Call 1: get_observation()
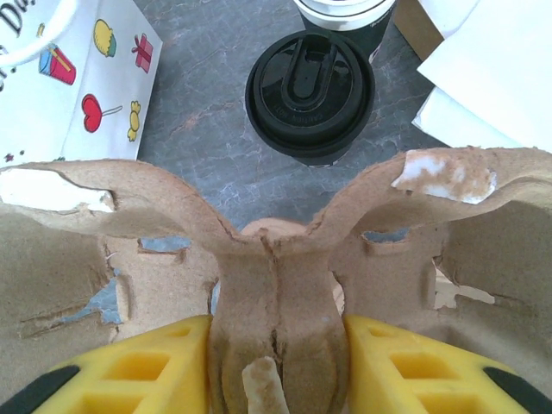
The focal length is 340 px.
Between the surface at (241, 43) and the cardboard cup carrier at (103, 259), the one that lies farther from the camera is the surface at (241, 43).
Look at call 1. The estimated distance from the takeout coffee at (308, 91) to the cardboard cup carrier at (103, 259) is 6.2 inches.
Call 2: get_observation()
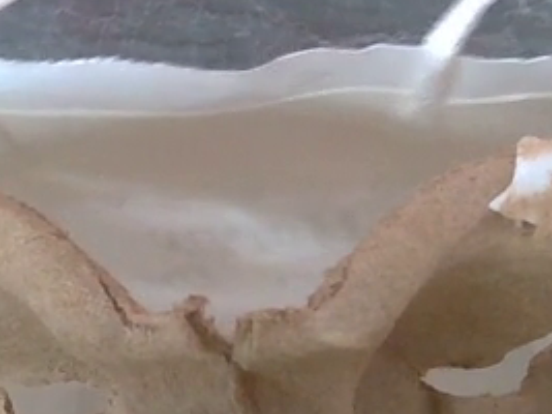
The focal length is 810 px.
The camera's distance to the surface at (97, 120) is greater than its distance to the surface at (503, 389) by 11.2 inches.
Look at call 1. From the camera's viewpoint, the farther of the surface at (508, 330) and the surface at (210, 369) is the surface at (508, 330).
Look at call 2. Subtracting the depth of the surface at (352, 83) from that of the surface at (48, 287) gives -12.7 inches.
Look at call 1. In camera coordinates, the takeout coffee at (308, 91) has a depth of 8.5 inches.
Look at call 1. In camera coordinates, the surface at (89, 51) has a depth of 10.2 inches.
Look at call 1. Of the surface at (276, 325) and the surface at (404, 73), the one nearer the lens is the surface at (276, 325).
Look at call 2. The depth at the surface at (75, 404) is 4.7 inches.
